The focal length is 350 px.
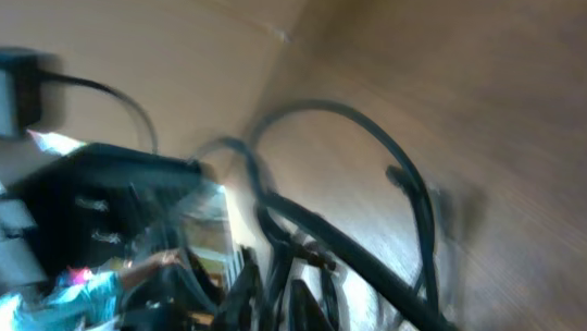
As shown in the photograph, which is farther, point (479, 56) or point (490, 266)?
point (479, 56)

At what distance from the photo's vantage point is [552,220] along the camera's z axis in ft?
0.68

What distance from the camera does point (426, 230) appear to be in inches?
11.14

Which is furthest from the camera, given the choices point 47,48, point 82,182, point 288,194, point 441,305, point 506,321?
point 47,48

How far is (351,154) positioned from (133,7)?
0.57 metres

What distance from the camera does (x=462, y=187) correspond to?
0.27 metres

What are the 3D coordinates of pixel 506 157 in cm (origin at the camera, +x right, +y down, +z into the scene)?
(14.4, -0.6, 24.4)

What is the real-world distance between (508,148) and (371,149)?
149 mm

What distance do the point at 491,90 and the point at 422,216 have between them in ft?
0.36

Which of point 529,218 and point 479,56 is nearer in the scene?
point 529,218

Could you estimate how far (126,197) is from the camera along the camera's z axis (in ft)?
0.63

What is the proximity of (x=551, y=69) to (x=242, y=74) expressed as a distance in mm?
661

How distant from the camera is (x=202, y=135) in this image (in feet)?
2.80

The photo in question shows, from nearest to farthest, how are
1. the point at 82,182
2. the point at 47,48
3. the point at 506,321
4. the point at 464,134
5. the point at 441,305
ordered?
the point at 82,182 < the point at 506,321 < the point at 441,305 < the point at 464,134 < the point at 47,48

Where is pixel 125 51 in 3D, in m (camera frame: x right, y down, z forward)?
(-0.353, -0.239, 0.726)

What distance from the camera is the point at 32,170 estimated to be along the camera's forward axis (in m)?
0.17

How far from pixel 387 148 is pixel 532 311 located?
189 millimetres

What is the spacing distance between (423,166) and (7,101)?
0.29 metres

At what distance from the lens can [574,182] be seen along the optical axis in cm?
20.3

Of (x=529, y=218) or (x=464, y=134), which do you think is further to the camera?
(x=464, y=134)

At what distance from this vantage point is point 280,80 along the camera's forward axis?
714 millimetres

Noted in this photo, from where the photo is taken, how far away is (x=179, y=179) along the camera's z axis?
19.4 centimetres

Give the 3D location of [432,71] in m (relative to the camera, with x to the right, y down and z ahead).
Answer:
(0.130, -0.088, 0.335)
